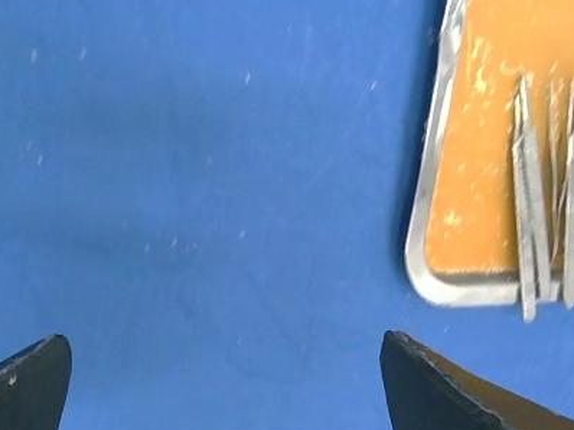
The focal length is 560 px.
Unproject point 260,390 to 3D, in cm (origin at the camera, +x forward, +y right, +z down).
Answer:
(27.7, -1.3, 8.8)

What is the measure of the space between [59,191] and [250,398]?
13.6cm

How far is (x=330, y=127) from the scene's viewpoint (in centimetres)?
26.3

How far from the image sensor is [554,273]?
333 mm

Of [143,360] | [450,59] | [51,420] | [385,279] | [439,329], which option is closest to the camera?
[51,420]

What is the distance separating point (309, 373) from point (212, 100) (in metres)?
0.14

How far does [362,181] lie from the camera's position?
0.28 m

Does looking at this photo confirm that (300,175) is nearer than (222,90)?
No

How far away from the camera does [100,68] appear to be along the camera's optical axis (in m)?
0.22

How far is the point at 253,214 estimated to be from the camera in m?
0.26

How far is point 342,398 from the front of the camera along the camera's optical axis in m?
0.30

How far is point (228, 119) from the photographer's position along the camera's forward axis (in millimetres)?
243

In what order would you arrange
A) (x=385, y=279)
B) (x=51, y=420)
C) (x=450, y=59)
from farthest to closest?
(x=385, y=279), (x=450, y=59), (x=51, y=420)

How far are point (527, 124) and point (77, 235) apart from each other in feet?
0.76

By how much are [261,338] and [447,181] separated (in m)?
0.12

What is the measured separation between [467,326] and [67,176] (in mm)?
232

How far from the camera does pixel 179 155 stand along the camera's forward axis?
23.7 centimetres

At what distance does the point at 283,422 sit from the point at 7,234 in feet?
0.54

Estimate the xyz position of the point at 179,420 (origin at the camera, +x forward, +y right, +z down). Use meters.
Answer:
(0.262, -0.052, 0.098)

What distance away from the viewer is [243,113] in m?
0.24

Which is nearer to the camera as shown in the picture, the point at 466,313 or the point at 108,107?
the point at 108,107

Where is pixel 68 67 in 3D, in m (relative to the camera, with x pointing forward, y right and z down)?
(0.213, -0.083, -0.056)

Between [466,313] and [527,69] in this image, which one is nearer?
[527,69]
